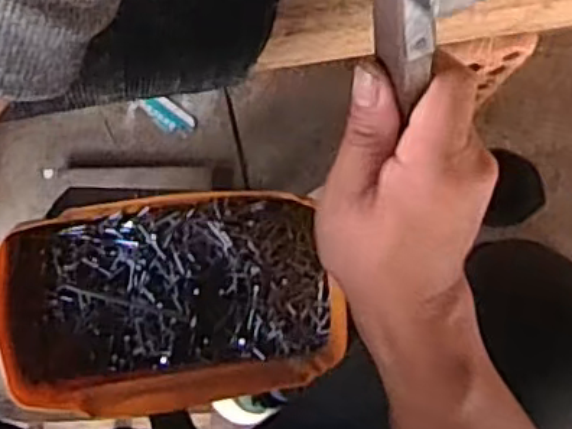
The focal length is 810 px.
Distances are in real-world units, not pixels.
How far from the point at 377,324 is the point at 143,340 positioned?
0.174m

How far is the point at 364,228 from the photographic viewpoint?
373mm

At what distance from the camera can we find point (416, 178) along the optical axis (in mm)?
361

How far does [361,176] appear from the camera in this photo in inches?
14.57

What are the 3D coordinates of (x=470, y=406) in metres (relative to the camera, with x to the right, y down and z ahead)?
(0.088, 0.092, 0.413)

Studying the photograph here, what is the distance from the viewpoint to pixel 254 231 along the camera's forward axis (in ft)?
1.749

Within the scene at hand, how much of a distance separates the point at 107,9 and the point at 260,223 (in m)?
0.268

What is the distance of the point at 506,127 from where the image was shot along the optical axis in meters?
1.024

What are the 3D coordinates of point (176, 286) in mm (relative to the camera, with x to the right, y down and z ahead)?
(-70, 46, 515)

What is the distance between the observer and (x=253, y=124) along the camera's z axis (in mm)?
933

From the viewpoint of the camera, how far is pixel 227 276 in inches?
20.89

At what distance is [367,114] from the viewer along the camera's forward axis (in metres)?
0.362

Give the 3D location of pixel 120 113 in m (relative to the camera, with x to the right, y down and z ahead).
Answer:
(-0.190, -0.116, 0.907)

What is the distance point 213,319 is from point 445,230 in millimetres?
202

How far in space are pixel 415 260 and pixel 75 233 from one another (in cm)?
22.3

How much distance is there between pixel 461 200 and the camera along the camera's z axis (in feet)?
1.221
